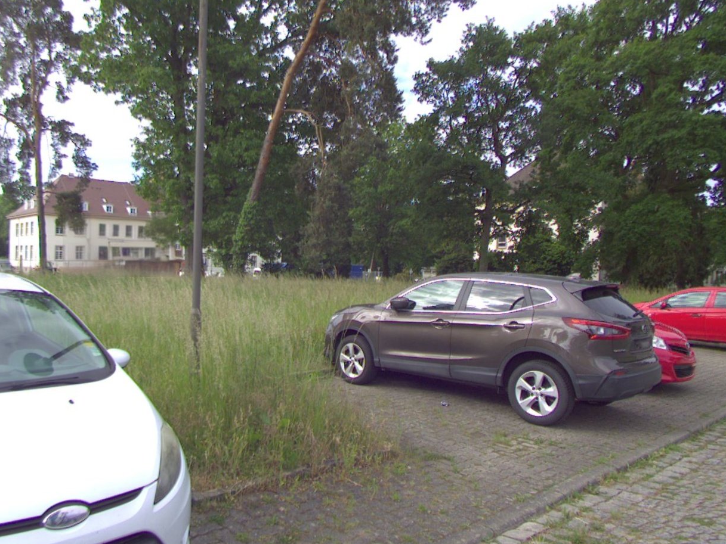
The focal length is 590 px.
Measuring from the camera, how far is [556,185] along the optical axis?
37758 millimetres

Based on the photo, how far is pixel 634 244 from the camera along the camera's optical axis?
4447cm

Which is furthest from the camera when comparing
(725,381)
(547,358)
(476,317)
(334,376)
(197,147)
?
(725,381)

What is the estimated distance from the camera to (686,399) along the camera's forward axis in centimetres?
846

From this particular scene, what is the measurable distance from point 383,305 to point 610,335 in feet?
9.23

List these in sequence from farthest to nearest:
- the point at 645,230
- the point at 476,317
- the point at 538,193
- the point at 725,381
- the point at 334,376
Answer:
the point at 645,230 → the point at 538,193 → the point at 725,381 → the point at 334,376 → the point at 476,317

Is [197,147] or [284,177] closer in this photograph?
[197,147]

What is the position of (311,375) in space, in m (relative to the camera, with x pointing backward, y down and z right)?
(-8.39, 1.42, -0.74)

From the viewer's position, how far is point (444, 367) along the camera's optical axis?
24.5ft

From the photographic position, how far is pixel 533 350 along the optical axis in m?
7.06

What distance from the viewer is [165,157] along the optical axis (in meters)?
33.3

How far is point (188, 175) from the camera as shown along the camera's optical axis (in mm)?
33345

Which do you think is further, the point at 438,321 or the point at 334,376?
the point at 334,376

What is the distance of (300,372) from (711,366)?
25.8ft

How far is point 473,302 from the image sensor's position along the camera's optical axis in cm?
757

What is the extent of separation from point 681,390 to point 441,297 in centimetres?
349

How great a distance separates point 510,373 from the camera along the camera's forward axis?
7043 millimetres

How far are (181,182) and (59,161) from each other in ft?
55.8

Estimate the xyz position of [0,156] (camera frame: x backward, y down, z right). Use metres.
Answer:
(-40.67, -8.31, -26.79)

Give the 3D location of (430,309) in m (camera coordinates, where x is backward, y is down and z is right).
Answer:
(-7.62, 0.45, 0.82)

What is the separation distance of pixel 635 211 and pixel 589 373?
40.2 m

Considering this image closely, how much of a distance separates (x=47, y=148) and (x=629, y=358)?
1769 inches

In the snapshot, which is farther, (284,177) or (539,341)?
(284,177)
